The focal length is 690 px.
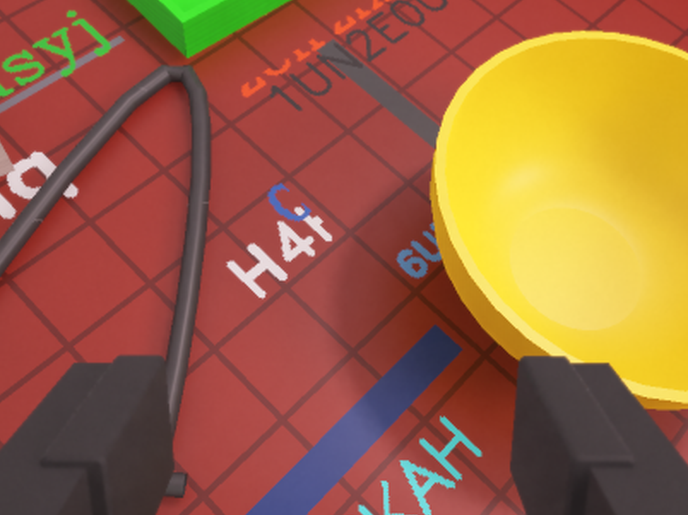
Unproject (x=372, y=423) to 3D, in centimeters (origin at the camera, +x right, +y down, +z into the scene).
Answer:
(0.9, 5.1, 21.3)

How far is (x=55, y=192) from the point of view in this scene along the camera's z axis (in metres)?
0.231

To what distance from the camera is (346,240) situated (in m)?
0.241

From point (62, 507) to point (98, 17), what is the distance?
0.788 ft

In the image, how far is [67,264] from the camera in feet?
0.741

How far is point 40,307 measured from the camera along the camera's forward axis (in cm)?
21.9

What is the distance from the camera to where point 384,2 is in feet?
0.970

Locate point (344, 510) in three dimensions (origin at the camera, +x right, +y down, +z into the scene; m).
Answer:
(0.000, 0.073, 0.201)

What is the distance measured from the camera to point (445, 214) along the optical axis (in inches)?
7.39

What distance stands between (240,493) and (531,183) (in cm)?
14.7

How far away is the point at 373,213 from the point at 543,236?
0.200 ft

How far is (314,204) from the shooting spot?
24.6 cm

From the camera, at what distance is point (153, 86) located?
0.255 metres

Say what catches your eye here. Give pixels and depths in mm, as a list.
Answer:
- bowl (639, 219): 252 mm
